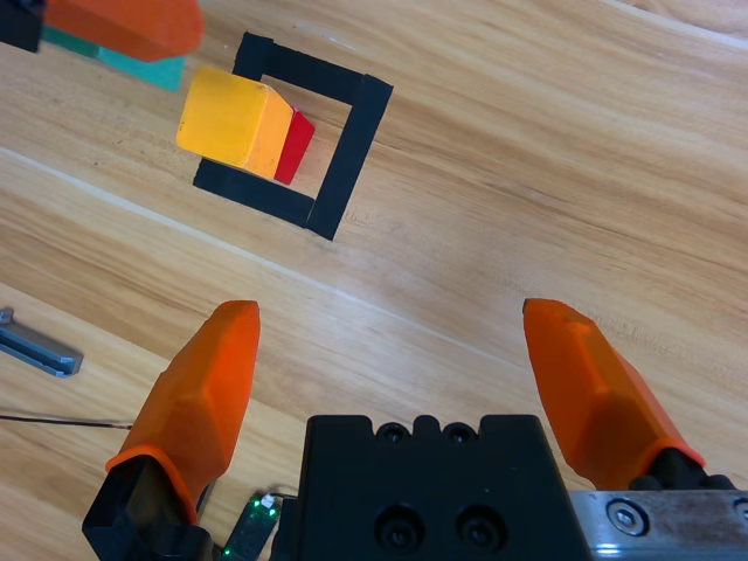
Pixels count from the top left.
The real width of the yellow cube is roughly 2.0 in.
The distance of the rectangular block at [302, 129] from the yellow cube at [235, 123] is about 2.2 in.
